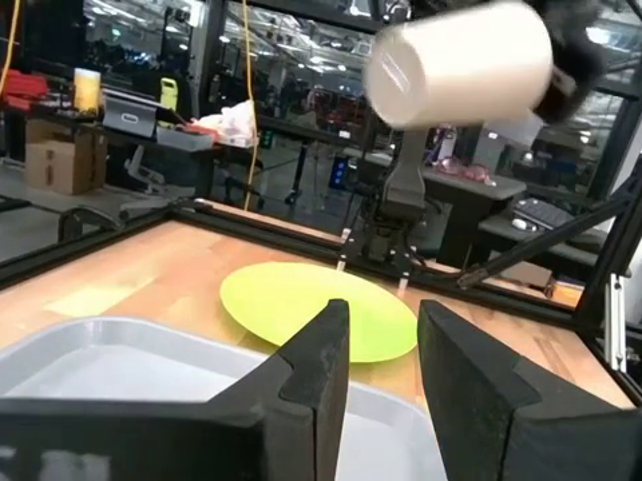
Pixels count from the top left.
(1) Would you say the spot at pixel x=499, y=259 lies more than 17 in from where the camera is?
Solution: Yes.
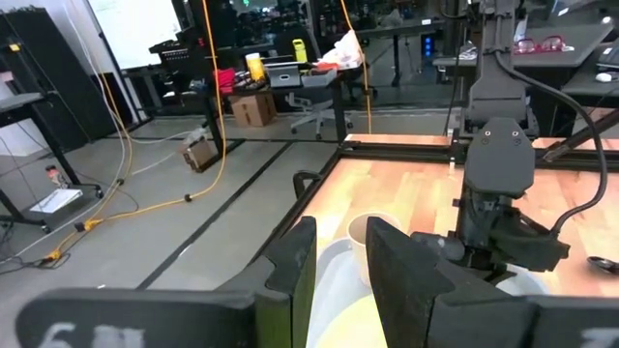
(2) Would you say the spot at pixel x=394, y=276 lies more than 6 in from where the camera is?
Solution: No.
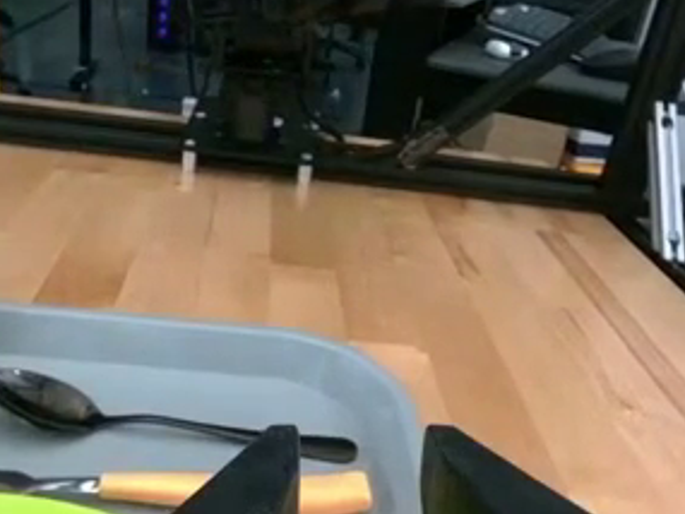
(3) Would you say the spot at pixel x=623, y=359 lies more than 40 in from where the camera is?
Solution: No.
